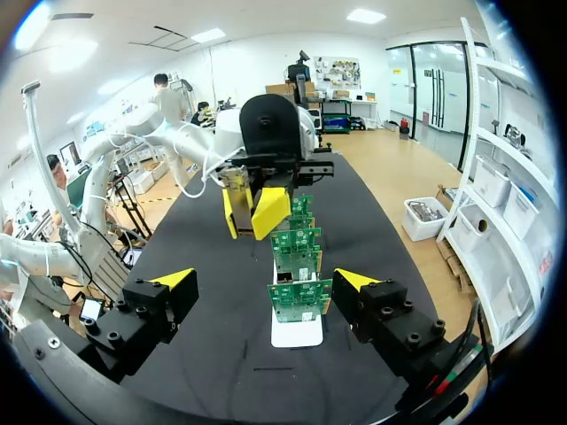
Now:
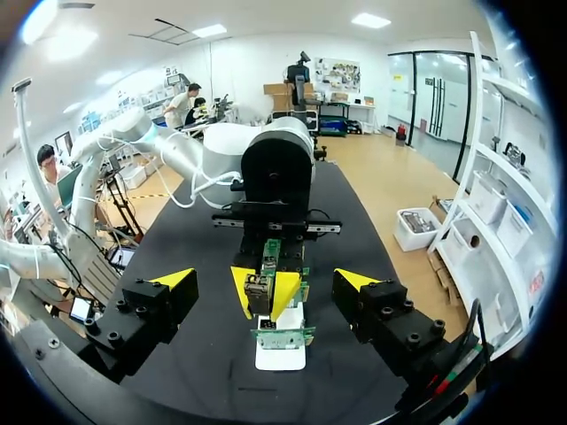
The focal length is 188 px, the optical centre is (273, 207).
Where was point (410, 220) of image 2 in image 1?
[417, 210]
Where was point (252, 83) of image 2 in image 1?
[254, 85]
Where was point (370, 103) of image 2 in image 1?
[372, 98]
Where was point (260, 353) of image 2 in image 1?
[276, 328]
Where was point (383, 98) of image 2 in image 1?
[384, 93]
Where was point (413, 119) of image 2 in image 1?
[415, 112]
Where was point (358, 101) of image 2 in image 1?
[359, 97]
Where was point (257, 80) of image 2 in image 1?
[259, 81]
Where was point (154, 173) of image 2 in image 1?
[162, 178]
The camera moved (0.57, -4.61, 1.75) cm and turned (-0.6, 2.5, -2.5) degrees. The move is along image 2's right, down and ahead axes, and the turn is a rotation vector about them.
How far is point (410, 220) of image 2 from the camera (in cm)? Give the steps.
Same point in image 1: (417, 210)
Lens distortion: too large to triangulate
Estimated depth ~ 121.2 cm
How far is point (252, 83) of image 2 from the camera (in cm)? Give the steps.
Same point in image 1: (254, 85)
Lens distortion: too large to triangulate
Estimated depth ~ 333.3 cm
